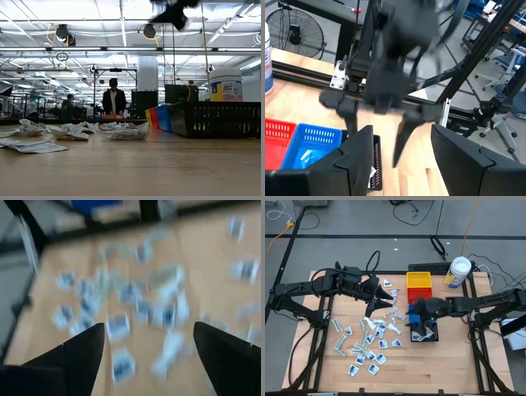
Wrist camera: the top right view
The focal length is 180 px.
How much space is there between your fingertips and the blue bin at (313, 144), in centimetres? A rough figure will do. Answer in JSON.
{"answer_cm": 44}
